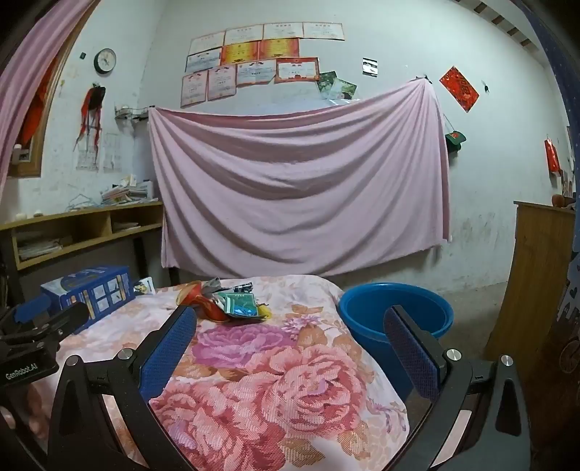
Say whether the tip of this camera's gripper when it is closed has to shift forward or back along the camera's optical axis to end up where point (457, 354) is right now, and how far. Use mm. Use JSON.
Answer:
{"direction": "back", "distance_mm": 74}

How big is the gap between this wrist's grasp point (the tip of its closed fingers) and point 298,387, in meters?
0.12

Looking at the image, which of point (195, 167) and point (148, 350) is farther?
point (195, 167)

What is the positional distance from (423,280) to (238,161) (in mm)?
1416

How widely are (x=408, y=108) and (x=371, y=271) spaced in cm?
108.0

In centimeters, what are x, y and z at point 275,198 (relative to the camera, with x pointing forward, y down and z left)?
(122.7, -24.2, 6.7)

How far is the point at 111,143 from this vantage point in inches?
40.06

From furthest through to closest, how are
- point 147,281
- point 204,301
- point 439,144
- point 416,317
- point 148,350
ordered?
1. point 439,144
2. point 416,317
3. point 147,281
4. point 204,301
5. point 148,350

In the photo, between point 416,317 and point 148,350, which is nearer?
point 148,350

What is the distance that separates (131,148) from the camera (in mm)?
1222

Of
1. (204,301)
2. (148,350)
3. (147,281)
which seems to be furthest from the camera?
(147,281)

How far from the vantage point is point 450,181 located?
116.6 cm

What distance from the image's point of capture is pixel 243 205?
123.0 cm

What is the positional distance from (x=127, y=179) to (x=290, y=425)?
58.70 inches

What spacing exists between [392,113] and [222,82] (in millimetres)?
1105

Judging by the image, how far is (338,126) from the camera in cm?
112.5

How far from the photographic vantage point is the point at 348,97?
3.707 ft

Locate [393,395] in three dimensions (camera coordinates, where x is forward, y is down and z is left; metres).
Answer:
(0.189, 0.176, -0.121)

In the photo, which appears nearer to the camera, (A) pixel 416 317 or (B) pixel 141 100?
(A) pixel 416 317

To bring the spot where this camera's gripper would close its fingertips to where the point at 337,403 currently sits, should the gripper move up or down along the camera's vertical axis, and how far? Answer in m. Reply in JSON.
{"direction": "down", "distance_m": 0.113}

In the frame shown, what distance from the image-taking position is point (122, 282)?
0.36 metres

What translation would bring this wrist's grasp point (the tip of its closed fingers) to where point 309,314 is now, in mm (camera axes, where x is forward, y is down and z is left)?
(216, 81, -34)

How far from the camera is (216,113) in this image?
1.19 m

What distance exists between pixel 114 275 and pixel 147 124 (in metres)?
1.43

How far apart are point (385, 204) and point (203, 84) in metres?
1.41

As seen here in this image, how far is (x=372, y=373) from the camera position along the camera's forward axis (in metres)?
0.23

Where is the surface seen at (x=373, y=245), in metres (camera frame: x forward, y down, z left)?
(1.207, 0.021, -0.489)
